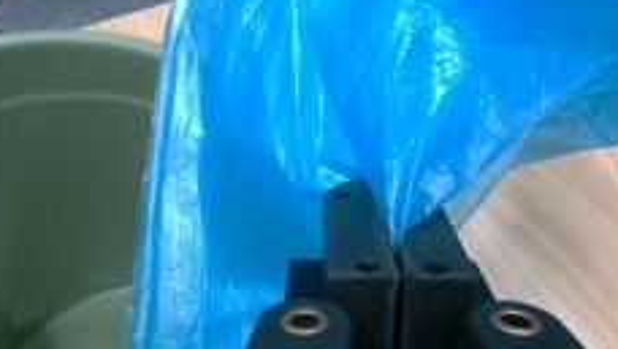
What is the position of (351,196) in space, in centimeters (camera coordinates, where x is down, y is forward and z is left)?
(0.4, 10.4, -0.7)

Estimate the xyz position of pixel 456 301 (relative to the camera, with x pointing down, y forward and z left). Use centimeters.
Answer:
(1.7, 7.7, -2.0)

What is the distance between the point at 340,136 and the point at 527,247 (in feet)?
1.130

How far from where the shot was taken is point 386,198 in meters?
0.099

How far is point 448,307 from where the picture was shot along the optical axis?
0.077 meters

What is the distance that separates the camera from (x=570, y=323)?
38.7 centimetres

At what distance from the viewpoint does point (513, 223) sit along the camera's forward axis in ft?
1.431

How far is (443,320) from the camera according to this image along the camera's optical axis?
3.06 inches

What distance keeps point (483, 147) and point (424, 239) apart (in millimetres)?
24

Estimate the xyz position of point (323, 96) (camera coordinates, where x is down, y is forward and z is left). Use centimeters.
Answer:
(-1.7, 12.6, -0.3)

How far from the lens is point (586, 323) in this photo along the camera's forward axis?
1.271 ft

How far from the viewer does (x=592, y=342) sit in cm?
38.0

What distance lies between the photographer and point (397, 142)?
0.338ft

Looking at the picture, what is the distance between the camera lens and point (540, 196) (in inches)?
17.78

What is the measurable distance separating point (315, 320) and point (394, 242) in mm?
25
